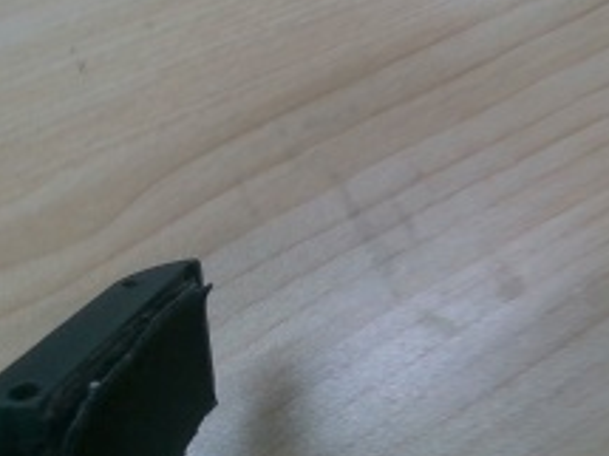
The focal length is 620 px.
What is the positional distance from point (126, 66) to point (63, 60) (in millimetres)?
16

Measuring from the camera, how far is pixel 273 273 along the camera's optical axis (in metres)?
0.13

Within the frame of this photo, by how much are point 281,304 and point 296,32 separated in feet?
0.23

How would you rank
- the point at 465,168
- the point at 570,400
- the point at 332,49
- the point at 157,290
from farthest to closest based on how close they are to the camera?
the point at 332,49 → the point at 465,168 → the point at 570,400 → the point at 157,290

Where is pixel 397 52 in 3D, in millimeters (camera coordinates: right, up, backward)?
(22, 42, -146)

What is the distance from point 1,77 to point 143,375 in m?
0.11

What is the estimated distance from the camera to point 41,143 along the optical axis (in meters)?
0.15

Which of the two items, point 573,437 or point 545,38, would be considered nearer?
point 573,437

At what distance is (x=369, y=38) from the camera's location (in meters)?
0.15

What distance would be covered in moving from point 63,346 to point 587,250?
94 millimetres

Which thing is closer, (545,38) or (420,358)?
(420,358)

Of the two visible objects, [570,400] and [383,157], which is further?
[383,157]

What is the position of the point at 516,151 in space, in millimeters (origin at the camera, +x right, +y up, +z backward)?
(46, 17, -129)

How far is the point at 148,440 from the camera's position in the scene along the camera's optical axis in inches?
3.07

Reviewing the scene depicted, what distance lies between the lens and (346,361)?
0.12 m

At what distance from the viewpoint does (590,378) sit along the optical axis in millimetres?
106

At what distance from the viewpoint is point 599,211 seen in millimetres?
120

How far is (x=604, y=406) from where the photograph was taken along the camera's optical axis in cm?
10.4

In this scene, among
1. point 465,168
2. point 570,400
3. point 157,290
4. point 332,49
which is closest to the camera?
point 157,290

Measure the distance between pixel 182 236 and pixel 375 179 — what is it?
4.2 centimetres

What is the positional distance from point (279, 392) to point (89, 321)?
0.05m

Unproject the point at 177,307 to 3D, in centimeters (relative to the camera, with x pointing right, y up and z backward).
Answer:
(-1.6, -1.1, -8.5)

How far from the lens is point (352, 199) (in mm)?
132
